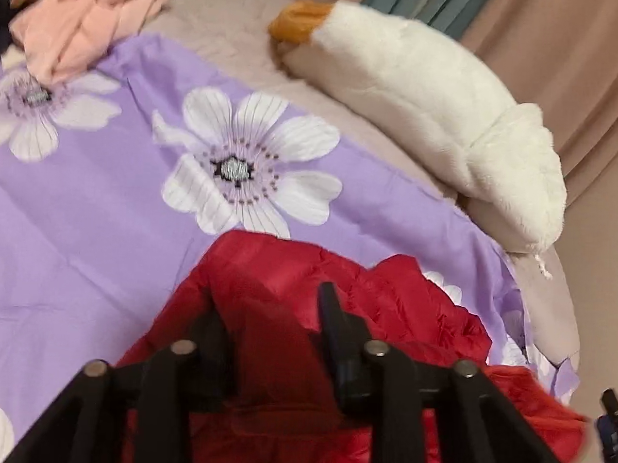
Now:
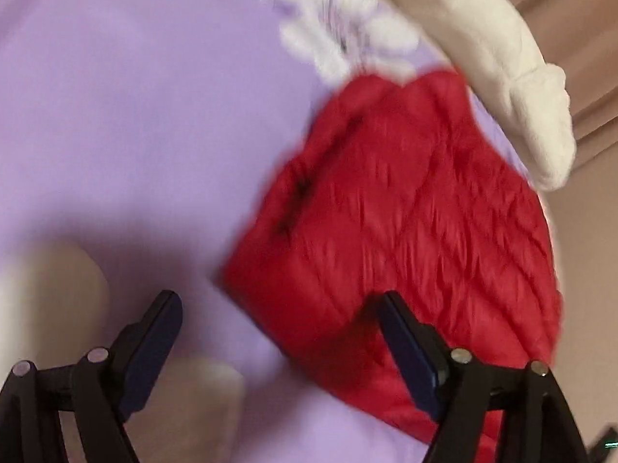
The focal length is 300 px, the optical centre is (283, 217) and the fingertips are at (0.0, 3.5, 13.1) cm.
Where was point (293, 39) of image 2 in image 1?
[174, 194]
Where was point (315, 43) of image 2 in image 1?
[198, 192]
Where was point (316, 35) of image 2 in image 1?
[199, 182]
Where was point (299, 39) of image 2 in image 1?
[181, 193]
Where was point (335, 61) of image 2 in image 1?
[217, 210]
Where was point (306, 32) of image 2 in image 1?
[189, 182]
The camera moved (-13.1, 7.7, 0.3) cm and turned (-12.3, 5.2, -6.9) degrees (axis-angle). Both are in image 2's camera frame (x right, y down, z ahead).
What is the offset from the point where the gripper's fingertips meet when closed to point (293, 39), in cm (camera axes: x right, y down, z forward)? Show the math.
Same point in image 1: (174, 194)
Lens distortion: large, but it mostly cancels out here
With the camera's turn undone = (174, 194) rotated by (12.3, -5.2, 6.9) degrees = (144, 109)
Shift in x = 144 − 293 = -149 px
Pixels from centre = 144 − 283 = -139 px
Depth = (focal length × move right − pixels from centre × move ahead) ÷ shift = (300 × (-13.1) − (-139) × 0.3) ÷ (-149) = (-3930 − (-41.7)) ÷ (-149) = -3888.3 ÷ (-149) = 26.1 cm
Right of the camera ≈ 1.1 cm
Down from the camera ≈ -17.9 cm
Offset = (right, down, depth) − fingertips = (1.1, -17.9, 26.1) − (0.0, 3.5, 13.1) = (1.1, -21.4, 13.0) cm
Between the fingers? no
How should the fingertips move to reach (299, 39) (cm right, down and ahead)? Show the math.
Same point in image 1: (181, 193)
Lens distortion: large, but it mostly cancels out here
With the camera's turn undone = (181, 193) rotated by (12.3, -5.2, 6.9) degrees = (152, 109)
Shift in x = 152 − 299 = -147 px
Pixels from centre = 152 − 283 = -131 px
Depth = (focal length × move right − pixels from centre × move ahead) ÷ shift = (300 × (-13.1) − (-131) × 0.3) ÷ (-147) = (-3930 − (-39.3)) ÷ (-147) = -3890.7 ÷ (-147) = 26.5 cm
Right of the camera ≈ 1.7 cm
Down from the camera ≈ -18.1 cm
Offset = (right, down, depth) − fingertips = (1.7, -18.1, 26.5) − (0.0, 3.5, 13.1) = (1.7, -21.6, 13.4) cm
Between the fingers? no
